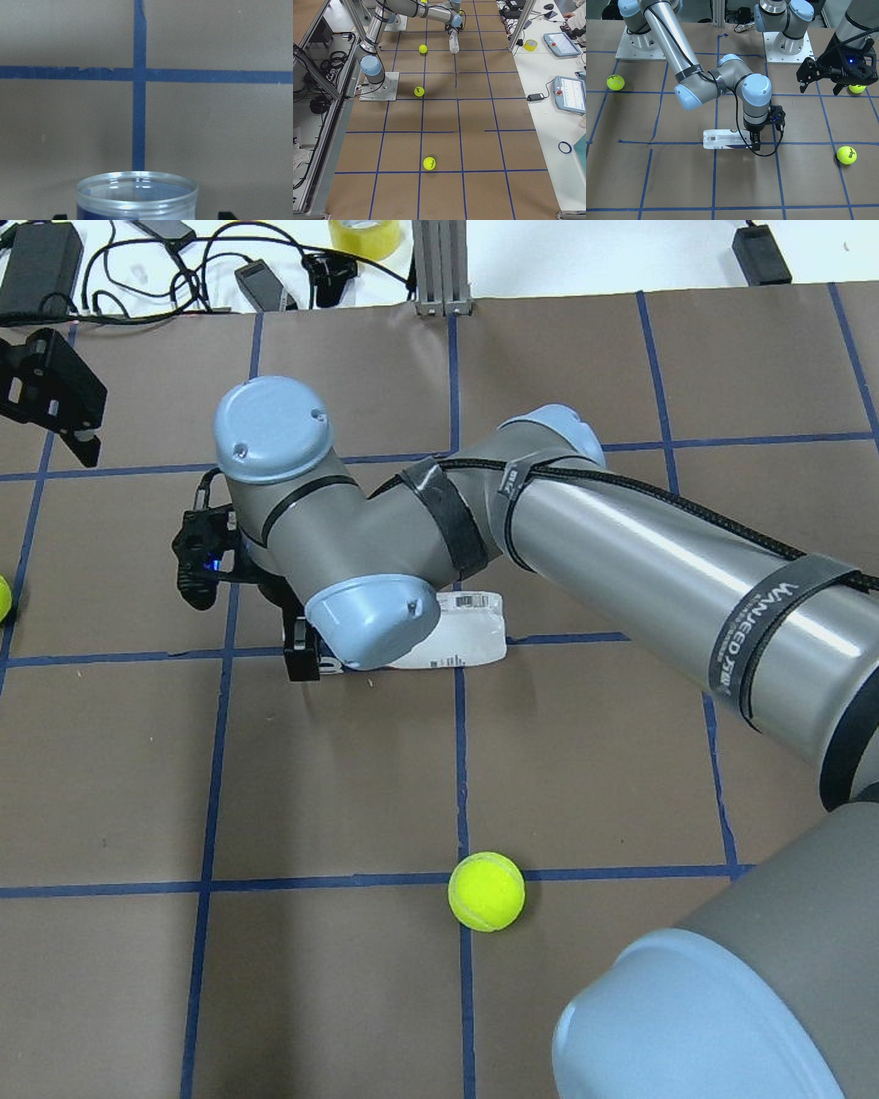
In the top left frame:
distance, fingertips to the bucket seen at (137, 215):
0.041 metres
